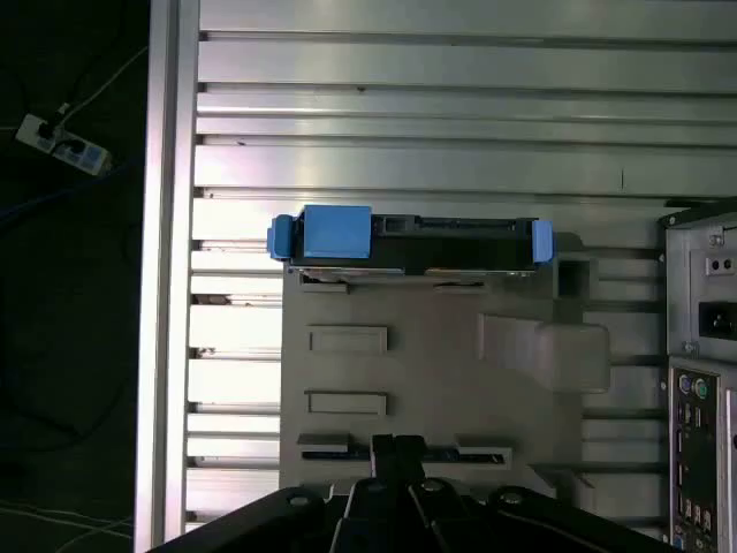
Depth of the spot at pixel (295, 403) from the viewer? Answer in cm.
About 32.3 cm.
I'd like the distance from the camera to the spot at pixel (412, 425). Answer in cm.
About 32.4 cm.
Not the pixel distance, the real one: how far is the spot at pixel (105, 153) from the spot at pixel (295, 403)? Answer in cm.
About 108.7 cm.
